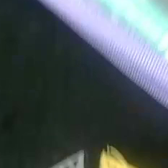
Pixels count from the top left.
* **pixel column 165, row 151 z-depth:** 149 millimeters
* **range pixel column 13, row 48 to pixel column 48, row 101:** 31 millimeters
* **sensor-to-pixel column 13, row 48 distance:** 166 millimeters
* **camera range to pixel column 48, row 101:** 159 millimeters
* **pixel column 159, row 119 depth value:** 153 millimeters
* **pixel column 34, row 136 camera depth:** 156 millimeters
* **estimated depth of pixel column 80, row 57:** 163 millimeters
